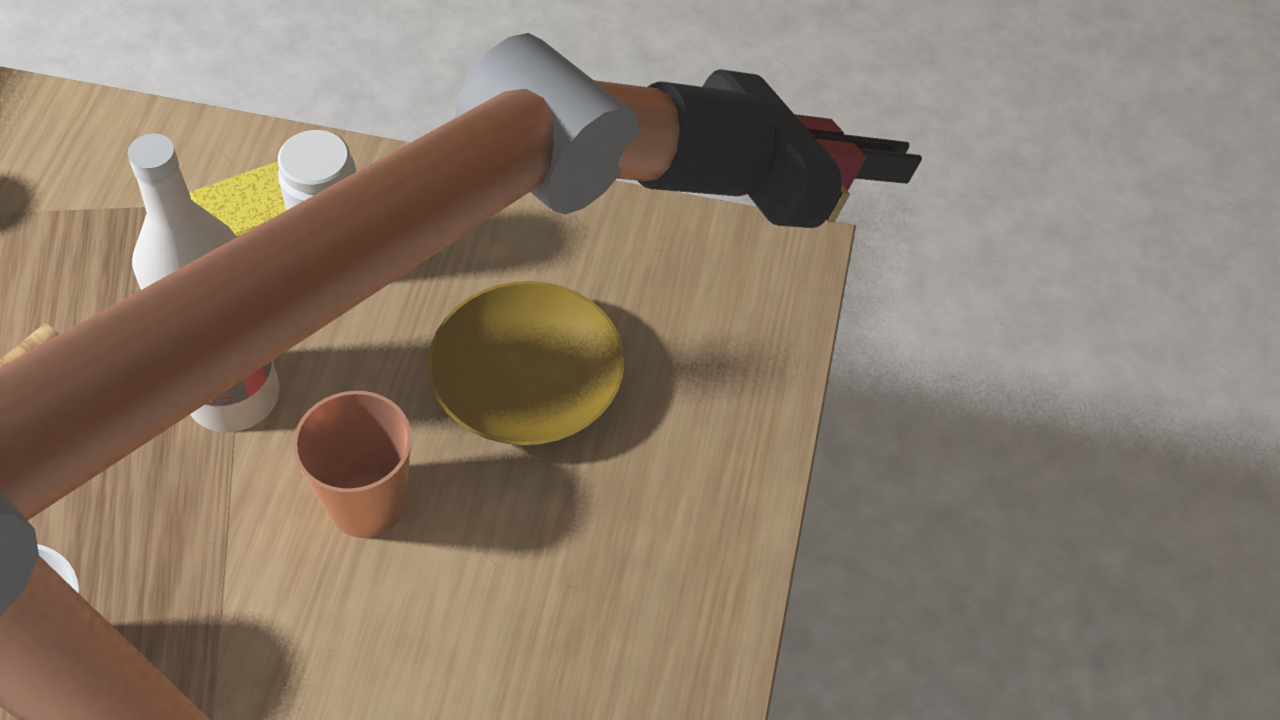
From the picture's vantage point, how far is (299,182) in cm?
127.8

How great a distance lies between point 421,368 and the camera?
4.421 feet

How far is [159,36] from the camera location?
2.742 m

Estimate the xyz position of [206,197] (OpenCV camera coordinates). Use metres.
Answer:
(-0.371, -0.139, 1.393)

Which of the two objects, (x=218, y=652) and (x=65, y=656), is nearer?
(x=65, y=656)

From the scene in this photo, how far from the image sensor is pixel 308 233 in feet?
2.268

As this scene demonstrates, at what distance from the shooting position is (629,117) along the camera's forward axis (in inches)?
34.03

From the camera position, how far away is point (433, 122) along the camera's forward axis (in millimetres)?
2655

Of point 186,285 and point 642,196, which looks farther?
point 642,196

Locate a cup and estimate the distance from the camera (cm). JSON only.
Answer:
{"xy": [356, 458], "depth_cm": 127.5}

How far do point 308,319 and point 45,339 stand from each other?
728 millimetres

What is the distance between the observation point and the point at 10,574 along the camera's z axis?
1.786 feet

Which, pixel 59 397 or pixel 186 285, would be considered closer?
pixel 59 397

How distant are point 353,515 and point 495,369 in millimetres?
193

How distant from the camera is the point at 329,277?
2.264 ft

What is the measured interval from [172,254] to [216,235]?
3.5 centimetres

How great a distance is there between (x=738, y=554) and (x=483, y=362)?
268 mm

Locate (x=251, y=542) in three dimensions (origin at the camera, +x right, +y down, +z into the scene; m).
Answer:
(-0.300, 0.141, 1.256)
